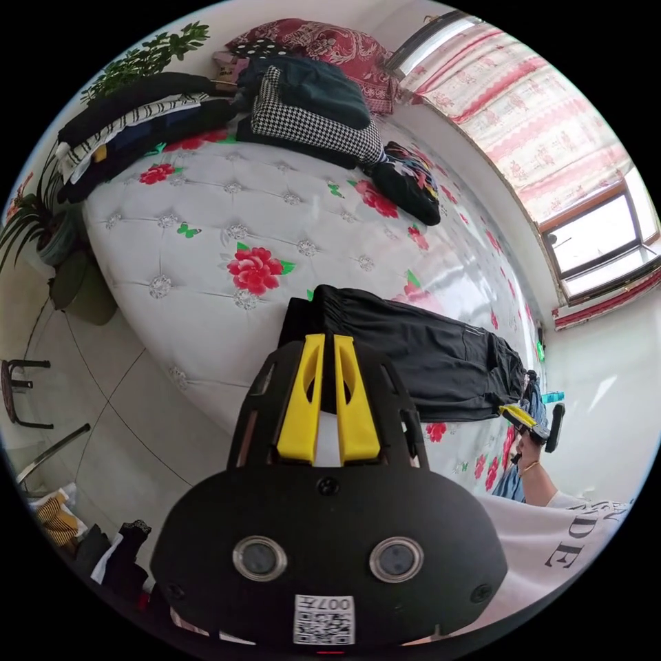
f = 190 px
Does the point at column 223, row 291 appear closer to the camera than the point at column 424, row 422 in this picture?
[A] Yes
[B] No
[A]
Does the point at column 419, row 282 appear closer to the camera than the point at column 258, row 242 in this picture?
[A] No
[B] Yes
[A]
Does the point at column 214, row 434 appear closer to the camera than the point at column 420, row 243 in this picture?
[A] Yes
[B] No
[A]
What's the distance from my viewpoint to the point at column 411, row 226?
[A] 778 mm
[B] 425 mm
[C] 232 mm
[B]
How far apart, point to point, are the point at column 419, row 282 and the point at column 424, row 422?
[A] 273 mm
[B] 165 mm
[A]
Taking depth into account, what's the distance between the point at column 411, row 226 and the point at column 420, row 243?
[A] 31 mm
[B] 19 mm
[C] 51 mm
[C]
